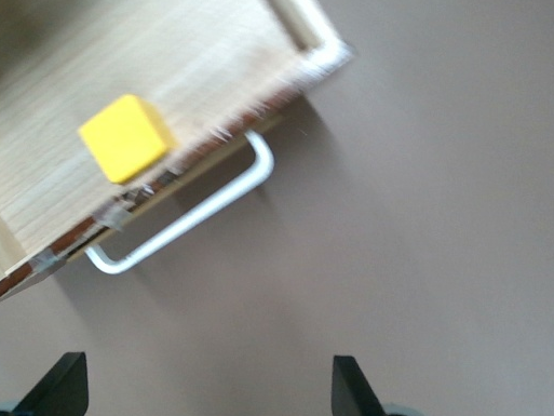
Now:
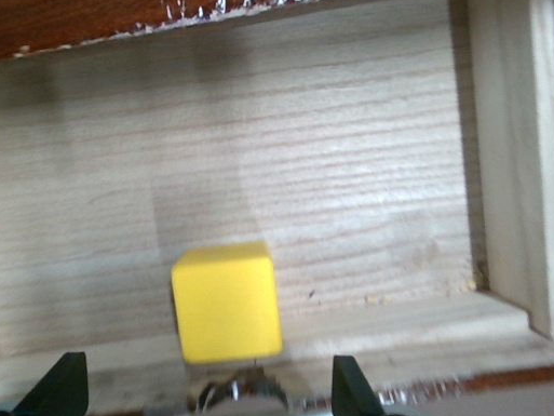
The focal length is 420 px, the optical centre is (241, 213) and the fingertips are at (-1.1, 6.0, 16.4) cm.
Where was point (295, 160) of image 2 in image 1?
[145, 42]
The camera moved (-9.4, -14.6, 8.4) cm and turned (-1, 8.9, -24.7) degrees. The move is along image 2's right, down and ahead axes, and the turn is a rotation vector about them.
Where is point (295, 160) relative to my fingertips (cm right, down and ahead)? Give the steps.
In image 1: (145, 42)
Lens distortion: small
Without the rotation = (145, 42) rotated by (1, -8.9, 24.7) degrees = (162, -12)
Shift in y = -12 - 160 = -172 px
Pixels from centre = -12 - 213 = -225 px
Depth = (focal length · move down - pixels from centre · move ahead) / shift = (420 · (-14.6) - (-225) · 8.4) / (-172) = (-6132 - (-1890)) / (-172) = -4242 / (-172) = 24.7 cm
Right of the camera = (x - centre x) · depth / focal length = (295 - 241) · 24.7 / 420 = 3.2 cm
Down from the camera = (y - centre y) · depth / focal length = (160 - 213) · 24.7 / 420 = -3.1 cm
From the fingertips = (right, down, depth) - fingertips = (3.2, -3.1, 24.7) - (-1.1, 6.0, 16.4) = (4.3, -9.1, 8.3) cm
Between the fingers? no
